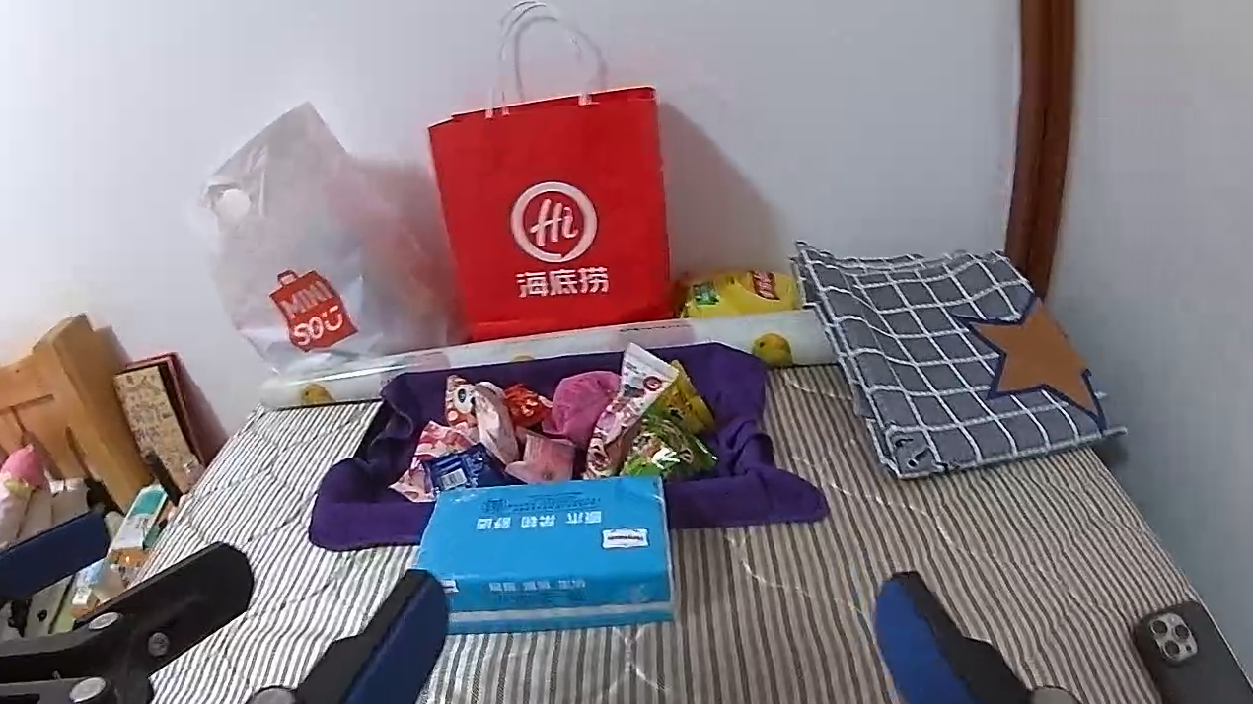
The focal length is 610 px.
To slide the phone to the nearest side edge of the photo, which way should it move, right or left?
right
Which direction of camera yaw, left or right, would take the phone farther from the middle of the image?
left
